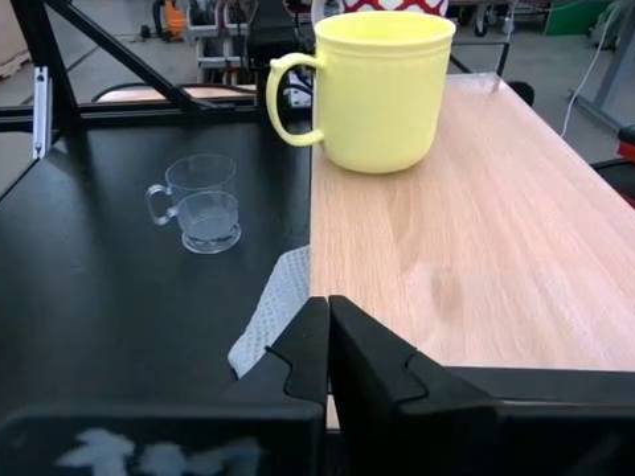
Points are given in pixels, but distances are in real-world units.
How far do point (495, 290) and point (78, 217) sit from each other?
478 mm

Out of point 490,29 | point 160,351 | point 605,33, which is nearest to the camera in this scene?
point 160,351

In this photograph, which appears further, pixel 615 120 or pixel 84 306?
pixel 615 120

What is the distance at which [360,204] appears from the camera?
0.277 meters

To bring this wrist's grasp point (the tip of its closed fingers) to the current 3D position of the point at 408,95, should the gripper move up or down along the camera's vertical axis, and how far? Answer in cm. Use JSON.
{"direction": "up", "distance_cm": 10.4}

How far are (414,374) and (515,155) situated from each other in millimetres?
304

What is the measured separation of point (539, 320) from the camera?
0.651 ft

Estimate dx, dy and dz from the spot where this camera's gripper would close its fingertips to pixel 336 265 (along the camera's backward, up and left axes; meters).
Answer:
(-0.119, 0.004, -0.008)

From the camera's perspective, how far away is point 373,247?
0.241 meters

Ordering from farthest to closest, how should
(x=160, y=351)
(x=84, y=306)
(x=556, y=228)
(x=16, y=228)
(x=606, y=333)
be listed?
(x=16, y=228) → (x=84, y=306) → (x=160, y=351) → (x=556, y=228) → (x=606, y=333)

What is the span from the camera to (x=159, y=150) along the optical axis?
642 mm

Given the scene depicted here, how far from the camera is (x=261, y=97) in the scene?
0.706m

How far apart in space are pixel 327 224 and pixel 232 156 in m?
0.399

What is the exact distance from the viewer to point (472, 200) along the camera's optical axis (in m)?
0.281

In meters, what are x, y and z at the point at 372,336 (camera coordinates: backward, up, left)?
(-0.081, -0.018, -0.010)

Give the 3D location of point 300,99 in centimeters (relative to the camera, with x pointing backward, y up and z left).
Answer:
(-71.0, 23.0, 2.9)

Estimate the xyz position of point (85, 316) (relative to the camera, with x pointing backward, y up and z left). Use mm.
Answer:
(-380, -73, 216)

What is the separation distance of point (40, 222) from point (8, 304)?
0.139 meters

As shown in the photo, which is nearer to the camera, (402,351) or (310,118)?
(402,351)

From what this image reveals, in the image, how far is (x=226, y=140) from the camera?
66.5 cm

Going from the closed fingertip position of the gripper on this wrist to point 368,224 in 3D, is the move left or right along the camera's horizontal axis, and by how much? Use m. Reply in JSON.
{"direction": "right", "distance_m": 0.028}

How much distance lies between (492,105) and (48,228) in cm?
50.3

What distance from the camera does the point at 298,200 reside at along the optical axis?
1.734ft

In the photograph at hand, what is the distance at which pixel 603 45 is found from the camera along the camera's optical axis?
11.352ft

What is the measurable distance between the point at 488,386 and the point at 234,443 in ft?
0.511

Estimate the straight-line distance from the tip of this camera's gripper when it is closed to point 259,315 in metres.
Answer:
0.274
